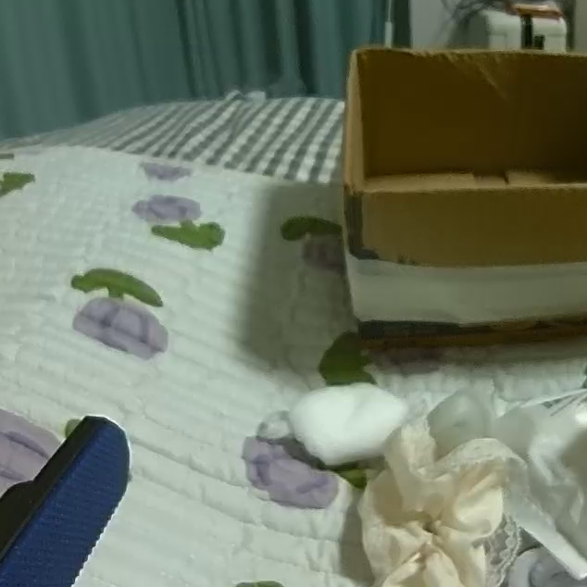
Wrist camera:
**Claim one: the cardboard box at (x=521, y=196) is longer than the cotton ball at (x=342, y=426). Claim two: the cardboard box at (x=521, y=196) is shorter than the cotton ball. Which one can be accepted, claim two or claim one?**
Claim one.

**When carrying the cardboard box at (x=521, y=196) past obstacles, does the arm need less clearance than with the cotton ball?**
No.

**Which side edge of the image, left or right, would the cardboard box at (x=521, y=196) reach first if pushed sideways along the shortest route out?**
Right.

